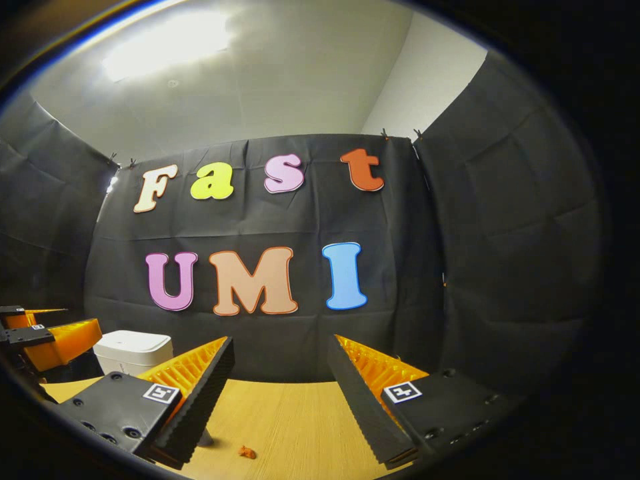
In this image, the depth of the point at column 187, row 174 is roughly 1025 millimeters.
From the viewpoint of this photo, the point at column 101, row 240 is 852 millimeters away.
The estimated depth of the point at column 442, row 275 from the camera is 850 millimeters.
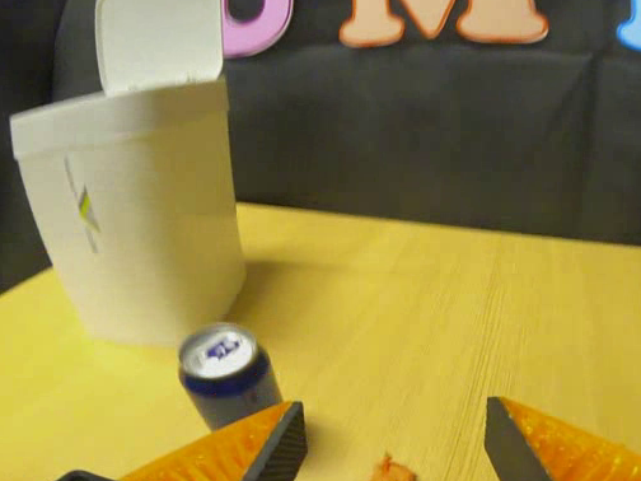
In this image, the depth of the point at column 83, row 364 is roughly 380 millimeters.
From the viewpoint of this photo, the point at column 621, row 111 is 491 millimeters away.
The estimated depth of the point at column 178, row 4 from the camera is 445 millimeters.
